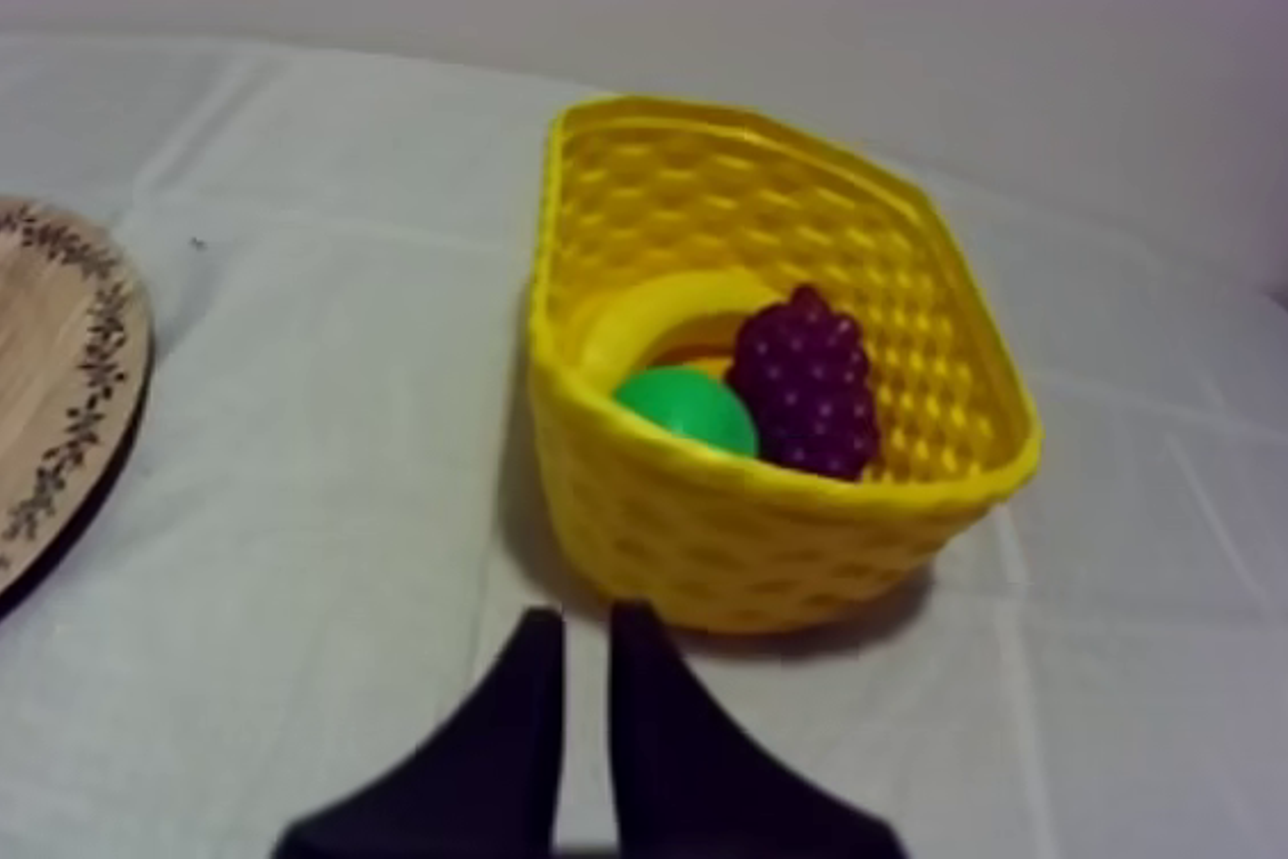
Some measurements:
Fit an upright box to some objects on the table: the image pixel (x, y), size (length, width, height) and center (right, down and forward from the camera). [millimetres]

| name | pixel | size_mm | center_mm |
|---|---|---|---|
| yellow plastic basket | [638, 188] | [222, 180, 105] | [43, -27, 348] |

